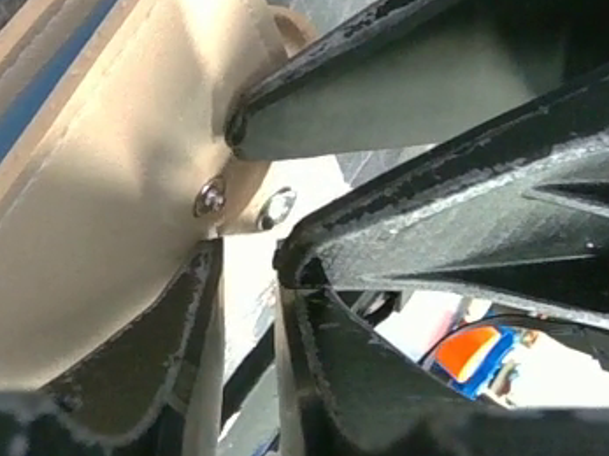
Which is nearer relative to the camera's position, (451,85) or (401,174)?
(401,174)

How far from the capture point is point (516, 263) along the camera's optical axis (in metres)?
0.129

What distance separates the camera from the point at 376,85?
0.121 m

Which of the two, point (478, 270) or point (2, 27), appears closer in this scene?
point (2, 27)

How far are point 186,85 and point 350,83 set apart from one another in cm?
2.7

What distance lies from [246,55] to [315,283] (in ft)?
0.119

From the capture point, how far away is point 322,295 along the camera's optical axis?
110mm

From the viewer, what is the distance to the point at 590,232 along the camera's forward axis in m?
0.130

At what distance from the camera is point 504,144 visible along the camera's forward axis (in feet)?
0.332

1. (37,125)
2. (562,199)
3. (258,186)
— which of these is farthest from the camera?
(258,186)

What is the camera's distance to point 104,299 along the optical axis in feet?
0.379

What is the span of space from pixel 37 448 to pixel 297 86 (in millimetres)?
87

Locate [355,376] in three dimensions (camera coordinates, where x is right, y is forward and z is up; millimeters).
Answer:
(5, 83, -16)

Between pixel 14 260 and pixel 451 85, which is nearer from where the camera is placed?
pixel 14 260

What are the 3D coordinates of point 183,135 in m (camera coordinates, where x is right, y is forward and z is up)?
(-0.018, 0.111, 0.014)

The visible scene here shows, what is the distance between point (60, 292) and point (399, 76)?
0.202ft

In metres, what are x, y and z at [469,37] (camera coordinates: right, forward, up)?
(0.026, 0.120, 0.030)

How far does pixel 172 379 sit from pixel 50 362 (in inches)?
1.56

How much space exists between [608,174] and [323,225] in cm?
4.2

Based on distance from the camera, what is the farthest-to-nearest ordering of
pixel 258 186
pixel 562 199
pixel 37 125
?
pixel 258 186
pixel 562 199
pixel 37 125

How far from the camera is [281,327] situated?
0.115m

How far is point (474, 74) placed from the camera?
128 mm

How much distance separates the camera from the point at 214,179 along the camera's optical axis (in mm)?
126
